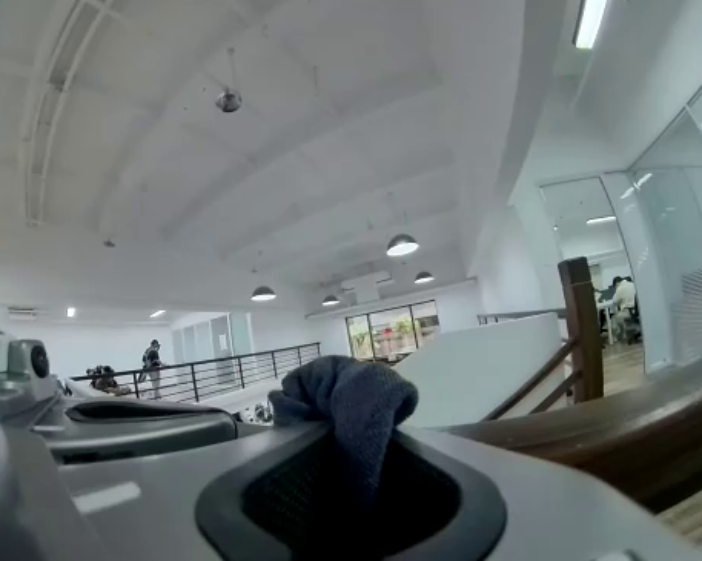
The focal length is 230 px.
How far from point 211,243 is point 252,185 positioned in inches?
79.28

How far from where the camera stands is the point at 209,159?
274.3 cm

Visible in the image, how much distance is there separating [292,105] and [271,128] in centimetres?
41.6

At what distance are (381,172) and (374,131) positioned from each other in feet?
2.777

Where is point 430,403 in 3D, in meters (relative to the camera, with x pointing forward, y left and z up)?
(1.365, -0.538, -0.818)

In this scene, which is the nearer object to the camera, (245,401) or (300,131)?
(300,131)

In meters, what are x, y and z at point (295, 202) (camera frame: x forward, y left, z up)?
(4.073, 0.992, 1.421)

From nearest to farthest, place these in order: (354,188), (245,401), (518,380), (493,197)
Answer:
(518,380) < (493,197) < (354,188) < (245,401)

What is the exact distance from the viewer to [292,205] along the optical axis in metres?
4.127

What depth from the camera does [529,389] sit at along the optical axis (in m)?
1.084

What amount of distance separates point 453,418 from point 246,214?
438.8 centimetres

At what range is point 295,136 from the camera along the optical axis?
2.778m

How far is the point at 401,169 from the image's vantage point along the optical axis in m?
3.625

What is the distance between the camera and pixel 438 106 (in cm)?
250.9

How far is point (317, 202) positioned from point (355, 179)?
849 millimetres

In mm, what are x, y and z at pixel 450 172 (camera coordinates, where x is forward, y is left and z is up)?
(3714, -1713, 1907)

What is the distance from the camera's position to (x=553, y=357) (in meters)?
1.077

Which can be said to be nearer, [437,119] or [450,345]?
[450,345]

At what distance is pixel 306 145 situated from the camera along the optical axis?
294.8cm

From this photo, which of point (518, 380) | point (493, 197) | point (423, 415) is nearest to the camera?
point (518, 380)

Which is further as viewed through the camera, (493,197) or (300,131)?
(300,131)

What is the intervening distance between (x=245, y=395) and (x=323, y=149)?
5372 millimetres

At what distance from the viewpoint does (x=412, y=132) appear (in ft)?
9.598
